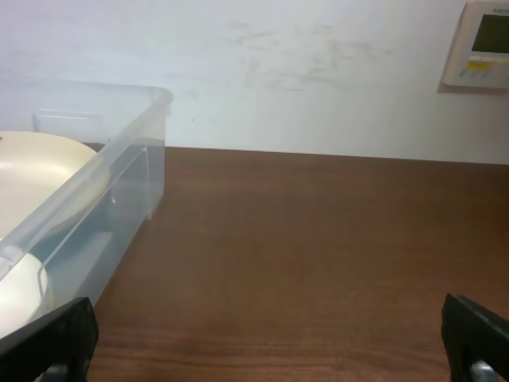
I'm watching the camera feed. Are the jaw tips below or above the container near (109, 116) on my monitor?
Below
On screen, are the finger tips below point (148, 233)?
Yes
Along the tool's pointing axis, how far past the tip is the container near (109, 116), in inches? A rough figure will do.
14 in
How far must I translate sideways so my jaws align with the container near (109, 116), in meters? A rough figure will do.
Left by 0.19 m
